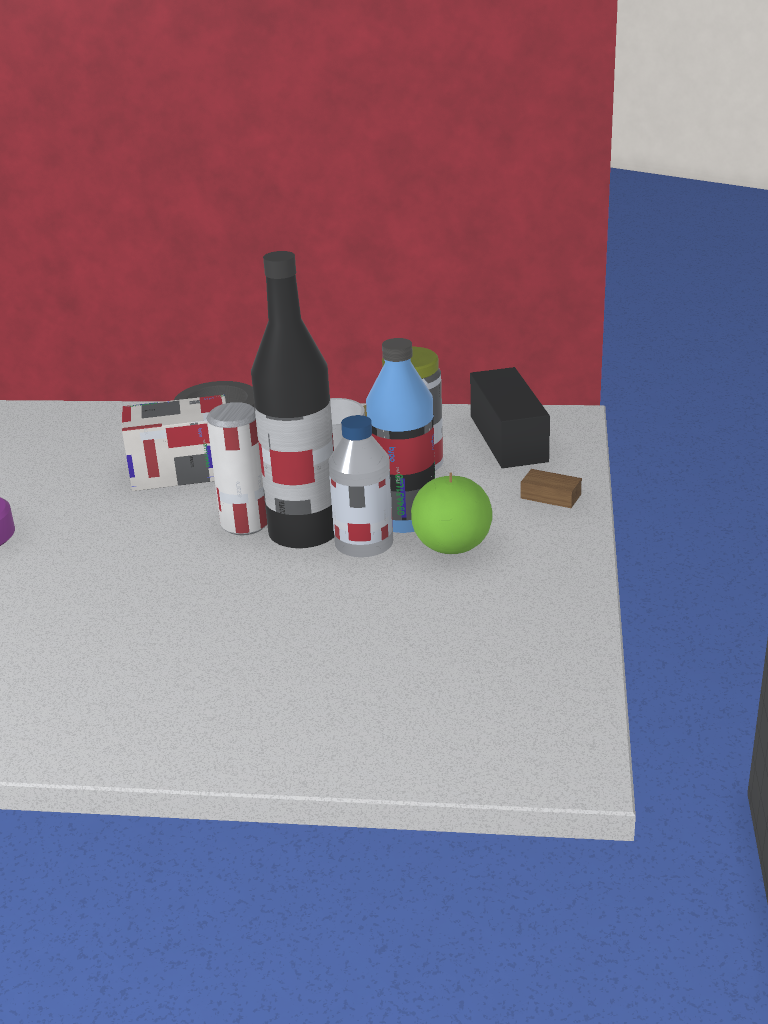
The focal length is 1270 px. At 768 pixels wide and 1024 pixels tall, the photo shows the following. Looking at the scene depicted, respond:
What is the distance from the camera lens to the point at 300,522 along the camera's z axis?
129.9 cm

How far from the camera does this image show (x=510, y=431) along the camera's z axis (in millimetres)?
1420

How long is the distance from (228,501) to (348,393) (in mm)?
704

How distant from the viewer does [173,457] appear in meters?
1.424

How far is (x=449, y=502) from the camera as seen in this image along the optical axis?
124.6 centimetres

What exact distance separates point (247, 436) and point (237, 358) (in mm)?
725

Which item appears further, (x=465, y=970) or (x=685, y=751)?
(x=685, y=751)

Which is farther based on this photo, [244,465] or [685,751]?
[685,751]

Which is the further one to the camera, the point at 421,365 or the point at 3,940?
the point at 3,940

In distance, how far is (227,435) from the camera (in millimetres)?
1279

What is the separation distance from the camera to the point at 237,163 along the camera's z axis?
182.7 centimetres

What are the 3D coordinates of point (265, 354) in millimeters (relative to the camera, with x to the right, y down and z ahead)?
(-114, -152, 1225)

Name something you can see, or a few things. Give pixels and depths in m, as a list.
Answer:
- block (550,488): 1.359 m

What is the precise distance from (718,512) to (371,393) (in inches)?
57.80

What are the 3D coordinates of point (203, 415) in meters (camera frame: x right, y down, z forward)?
(-0.202, -0.108, 1.421)

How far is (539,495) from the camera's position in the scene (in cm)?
136.9

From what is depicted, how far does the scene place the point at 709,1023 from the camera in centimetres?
153.8

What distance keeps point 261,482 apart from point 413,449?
0.542 ft
